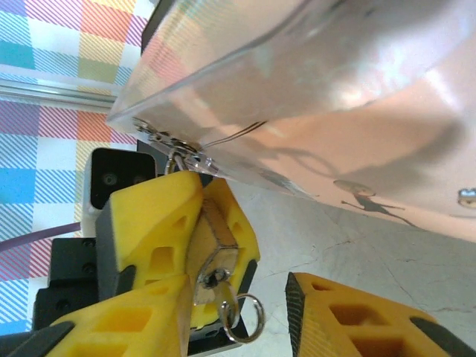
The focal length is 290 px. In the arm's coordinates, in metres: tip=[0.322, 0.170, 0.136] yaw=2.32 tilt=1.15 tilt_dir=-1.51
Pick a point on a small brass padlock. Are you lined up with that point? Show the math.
Small brass padlock: at (216, 239)
Going straight down, the gripper lands at: (441, 262)
Error right in the image ≈ -0.003 m
Error up in the image ≈ 0.017 m
Image right, in the arm's axes = (cos(yaw), sin(yaw)) = (cos(2.32), sin(2.32)) = (-0.681, 0.732)
Image up, in the arm's axes = (-sin(yaw), cos(yaw)) = (-0.732, -0.681)
Move = error right · image right + error up · image up = -0.003 · (-0.681, 0.732) + 0.017 · (-0.732, -0.681) = (-0.010, -0.014) m
Goal = tip + move = (0.322, 0.170) + (-0.010, -0.014) = (0.312, 0.156) m
Distance to move = √((-0.010)² + (-0.014)²) = 0.017 m
Lined up (within 0.02 m)? 0.017 < 0.02, so yes
